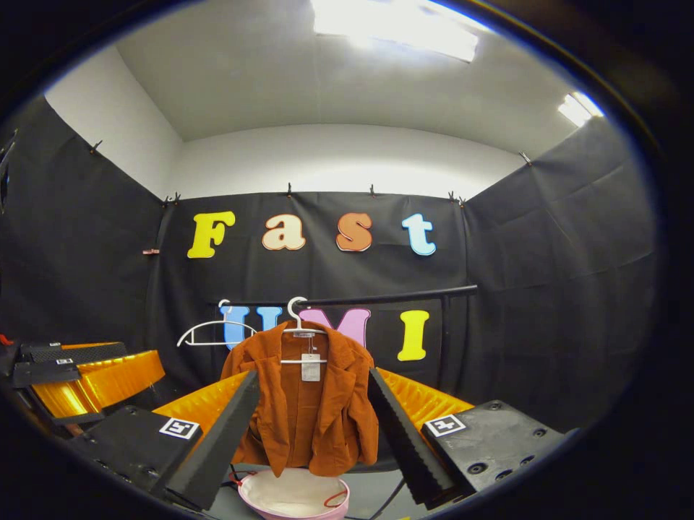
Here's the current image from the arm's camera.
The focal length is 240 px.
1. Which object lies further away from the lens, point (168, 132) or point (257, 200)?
It's point (168, 132).
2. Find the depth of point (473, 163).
It's about 211 cm away.
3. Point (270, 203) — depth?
126 cm, roughly.
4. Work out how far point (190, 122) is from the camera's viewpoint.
Looks like 165 cm.
